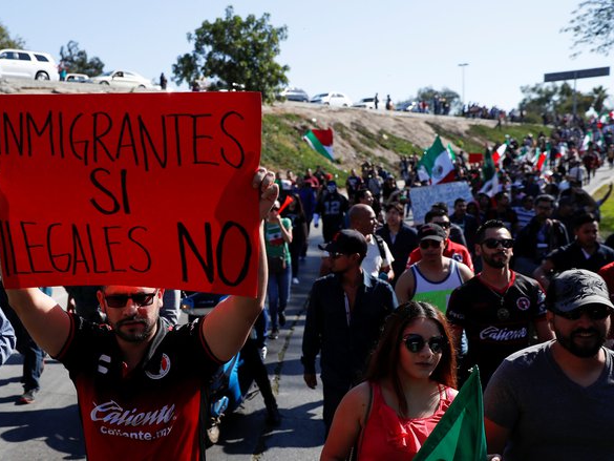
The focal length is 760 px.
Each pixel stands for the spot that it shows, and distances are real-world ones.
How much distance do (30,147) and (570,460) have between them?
240 centimetres

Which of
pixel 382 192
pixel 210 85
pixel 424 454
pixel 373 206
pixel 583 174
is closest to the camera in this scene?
pixel 424 454

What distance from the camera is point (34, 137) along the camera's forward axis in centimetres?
293

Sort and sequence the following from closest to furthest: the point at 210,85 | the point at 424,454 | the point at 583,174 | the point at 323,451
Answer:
the point at 424,454
the point at 323,451
the point at 583,174
the point at 210,85

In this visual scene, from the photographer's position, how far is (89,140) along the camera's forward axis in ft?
9.56

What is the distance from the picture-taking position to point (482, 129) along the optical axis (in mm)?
71972

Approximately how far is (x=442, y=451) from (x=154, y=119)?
1588 millimetres

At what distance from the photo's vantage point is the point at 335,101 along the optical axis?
200 ft

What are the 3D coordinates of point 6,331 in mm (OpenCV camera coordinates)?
(-1767, 593, 4485)

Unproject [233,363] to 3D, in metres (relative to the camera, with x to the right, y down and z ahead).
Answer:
(-0.60, 1.09, 6.25)

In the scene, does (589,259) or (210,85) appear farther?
(210,85)

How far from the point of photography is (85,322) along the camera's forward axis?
320 centimetres

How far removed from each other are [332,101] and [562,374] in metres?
58.7

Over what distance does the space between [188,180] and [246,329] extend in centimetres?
60

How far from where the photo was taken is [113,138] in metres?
2.89

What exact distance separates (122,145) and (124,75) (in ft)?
140

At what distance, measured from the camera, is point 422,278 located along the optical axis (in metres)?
5.69

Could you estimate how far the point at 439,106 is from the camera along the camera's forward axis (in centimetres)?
7540

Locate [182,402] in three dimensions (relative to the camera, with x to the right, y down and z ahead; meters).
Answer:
(-0.50, 0.69, 3.04)

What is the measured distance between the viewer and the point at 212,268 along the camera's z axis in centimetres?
282

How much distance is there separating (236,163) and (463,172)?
26.3 meters

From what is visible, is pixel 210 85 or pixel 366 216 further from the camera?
pixel 210 85
